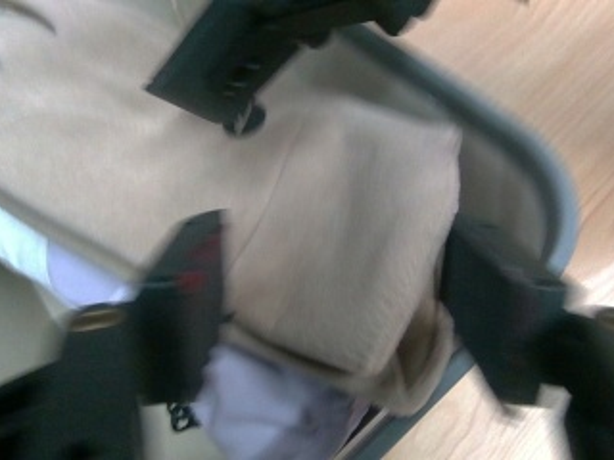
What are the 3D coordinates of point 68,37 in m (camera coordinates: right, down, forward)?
(-0.079, -0.064, 0.134)

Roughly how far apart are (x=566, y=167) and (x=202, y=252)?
21.8 centimetres

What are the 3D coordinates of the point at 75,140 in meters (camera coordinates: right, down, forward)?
(-0.068, -0.026, 0.120)

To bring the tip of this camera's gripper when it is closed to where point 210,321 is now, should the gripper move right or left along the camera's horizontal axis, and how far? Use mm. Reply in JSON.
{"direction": "left", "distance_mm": 25}

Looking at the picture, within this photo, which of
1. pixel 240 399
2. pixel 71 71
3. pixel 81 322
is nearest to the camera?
pixel 81 322

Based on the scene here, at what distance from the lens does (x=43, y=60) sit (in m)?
0.129

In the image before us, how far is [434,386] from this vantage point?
0.335 ft

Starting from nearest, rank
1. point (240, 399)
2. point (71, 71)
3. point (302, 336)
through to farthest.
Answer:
point (302, 336) < point (240, 399) < point (71, 71)

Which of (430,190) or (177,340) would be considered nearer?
(177,340)

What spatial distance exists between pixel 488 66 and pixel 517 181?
0.155 m

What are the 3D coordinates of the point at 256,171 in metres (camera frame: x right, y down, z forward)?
(-0.015, -0.017, 0.120)

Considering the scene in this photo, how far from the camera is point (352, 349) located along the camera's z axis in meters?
0.085

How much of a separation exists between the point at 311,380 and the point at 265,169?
2.29 inches

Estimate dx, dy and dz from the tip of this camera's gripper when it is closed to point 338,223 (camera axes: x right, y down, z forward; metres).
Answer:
(0.001, -0.009, -0.016)

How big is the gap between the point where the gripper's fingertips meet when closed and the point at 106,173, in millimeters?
68

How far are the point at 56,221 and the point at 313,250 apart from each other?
69 millimetres

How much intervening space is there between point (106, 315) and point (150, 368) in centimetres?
1.3

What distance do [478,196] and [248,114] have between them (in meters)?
0.084

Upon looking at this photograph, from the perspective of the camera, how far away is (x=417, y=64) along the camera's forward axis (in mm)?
150

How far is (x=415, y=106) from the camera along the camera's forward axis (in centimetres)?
15.7

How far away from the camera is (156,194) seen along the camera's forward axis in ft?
0.376

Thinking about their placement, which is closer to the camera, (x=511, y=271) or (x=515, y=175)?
(x=511, y=271)

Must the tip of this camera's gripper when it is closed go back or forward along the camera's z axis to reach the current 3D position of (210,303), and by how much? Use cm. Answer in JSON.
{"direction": "back", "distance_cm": 3.3}

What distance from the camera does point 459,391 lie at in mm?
184

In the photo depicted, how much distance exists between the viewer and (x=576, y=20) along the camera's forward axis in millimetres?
266

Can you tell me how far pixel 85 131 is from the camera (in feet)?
0.404

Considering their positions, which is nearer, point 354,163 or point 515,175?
point 354,163
